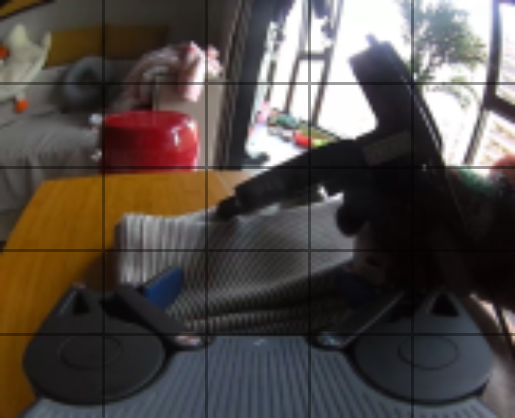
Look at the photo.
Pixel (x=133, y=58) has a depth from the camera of one thousand fifty-six millimetres.
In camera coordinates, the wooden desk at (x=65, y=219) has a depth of one hundred ninety-four millimetres.
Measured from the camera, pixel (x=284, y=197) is one hundred fifty-three millimetres away.
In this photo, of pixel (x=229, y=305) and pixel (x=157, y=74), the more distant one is pixel (x=157, y=74).
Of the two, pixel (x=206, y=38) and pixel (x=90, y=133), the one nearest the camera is pixel (x=90, y=133).
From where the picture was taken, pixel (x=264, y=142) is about two thousand five hundred fifty-five millimetres away.
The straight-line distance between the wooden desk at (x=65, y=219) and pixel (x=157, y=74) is six hundred forty-six millimetres.
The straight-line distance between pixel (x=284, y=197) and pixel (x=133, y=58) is one thousand four hundred sixty-eight millimetres.
